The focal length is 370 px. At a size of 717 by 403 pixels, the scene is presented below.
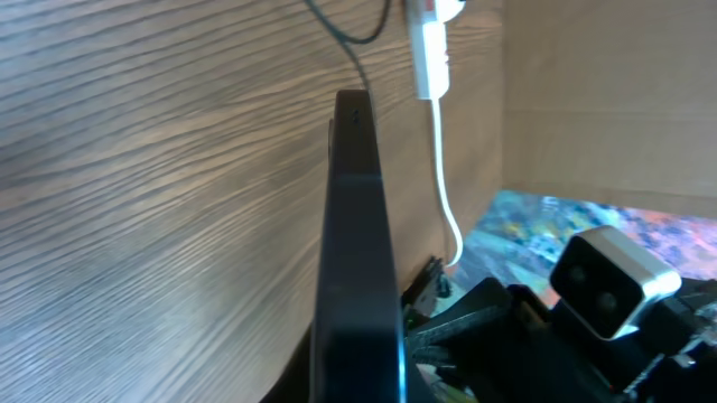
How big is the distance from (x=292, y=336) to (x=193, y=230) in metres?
0.18

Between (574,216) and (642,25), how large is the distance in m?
0.44

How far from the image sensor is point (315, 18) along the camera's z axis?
1.145 feet

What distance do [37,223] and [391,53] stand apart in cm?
39.5

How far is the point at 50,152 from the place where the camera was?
205 mm

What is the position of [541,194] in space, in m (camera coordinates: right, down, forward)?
(0.454, -0.020, 0.906)

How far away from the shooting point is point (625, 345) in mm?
176

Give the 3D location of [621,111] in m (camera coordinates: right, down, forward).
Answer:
(0.530, -0.184, 0.731)

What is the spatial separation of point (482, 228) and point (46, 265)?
1.03 meters

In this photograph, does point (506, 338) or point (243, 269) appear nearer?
point (506, 338)

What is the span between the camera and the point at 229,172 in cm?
30.1

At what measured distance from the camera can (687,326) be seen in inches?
6.02

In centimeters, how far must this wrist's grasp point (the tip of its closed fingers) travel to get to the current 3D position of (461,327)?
12.7

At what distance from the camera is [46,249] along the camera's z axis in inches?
8.30

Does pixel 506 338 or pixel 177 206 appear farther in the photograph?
pixel 177 206

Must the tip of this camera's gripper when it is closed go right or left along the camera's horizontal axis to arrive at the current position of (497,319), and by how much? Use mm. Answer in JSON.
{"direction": "right", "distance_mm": 82}

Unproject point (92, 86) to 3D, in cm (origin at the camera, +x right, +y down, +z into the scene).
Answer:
(-16.1, -6.9, 21.6)

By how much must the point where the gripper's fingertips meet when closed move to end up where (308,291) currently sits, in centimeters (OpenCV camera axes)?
(-5.6, 6.5, 30.8)

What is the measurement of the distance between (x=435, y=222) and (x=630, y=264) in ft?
1.58

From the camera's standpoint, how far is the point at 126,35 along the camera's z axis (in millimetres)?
226

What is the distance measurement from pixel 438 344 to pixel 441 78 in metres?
0.42

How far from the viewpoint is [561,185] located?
2.839 feet

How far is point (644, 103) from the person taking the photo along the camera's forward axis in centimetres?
70.3

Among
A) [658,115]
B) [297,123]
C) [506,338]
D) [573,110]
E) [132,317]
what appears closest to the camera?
[506,338]

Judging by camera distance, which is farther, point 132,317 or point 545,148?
point 545,148

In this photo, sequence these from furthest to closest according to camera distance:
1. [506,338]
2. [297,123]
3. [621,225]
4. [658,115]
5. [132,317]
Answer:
1. [621,225]
2. [658,115]
3. [297,123]
4. [132,317]
5. [506,338]

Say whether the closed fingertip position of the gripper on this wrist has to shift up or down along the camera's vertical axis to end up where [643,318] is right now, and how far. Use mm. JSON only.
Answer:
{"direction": "down", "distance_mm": 19}
